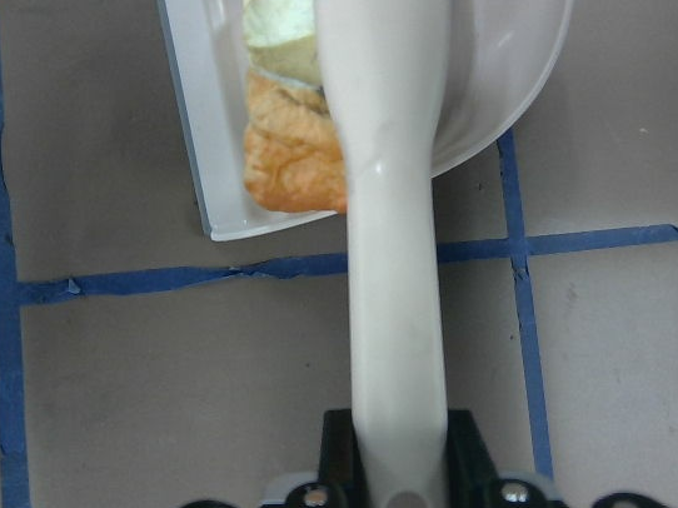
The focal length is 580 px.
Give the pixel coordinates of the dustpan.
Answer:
[512,39]

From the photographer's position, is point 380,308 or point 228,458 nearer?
point 380,308

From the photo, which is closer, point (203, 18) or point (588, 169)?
point (203, 18)

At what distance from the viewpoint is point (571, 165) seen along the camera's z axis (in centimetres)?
31.1

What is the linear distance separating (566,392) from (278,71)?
21.5cm

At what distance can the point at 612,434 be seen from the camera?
0.306 metres

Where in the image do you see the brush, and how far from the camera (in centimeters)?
(393, 254), 14.5 centimeters

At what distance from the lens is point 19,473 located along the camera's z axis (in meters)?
0.236

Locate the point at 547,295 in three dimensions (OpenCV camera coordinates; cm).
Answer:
(10.9, 2.2, 30.2)

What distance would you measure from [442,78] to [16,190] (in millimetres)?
184

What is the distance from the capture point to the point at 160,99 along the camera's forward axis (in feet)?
0.848

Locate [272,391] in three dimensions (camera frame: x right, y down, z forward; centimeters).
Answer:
(-3.0, 6.2, 26.3)

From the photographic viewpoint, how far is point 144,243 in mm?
254

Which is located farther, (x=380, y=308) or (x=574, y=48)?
(x=574, y=48)

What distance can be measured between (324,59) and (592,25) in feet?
0.763

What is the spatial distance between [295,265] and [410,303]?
0.132m

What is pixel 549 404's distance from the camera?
0.976ft

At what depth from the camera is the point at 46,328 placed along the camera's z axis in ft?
0.794

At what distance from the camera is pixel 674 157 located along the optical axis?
0.329 m
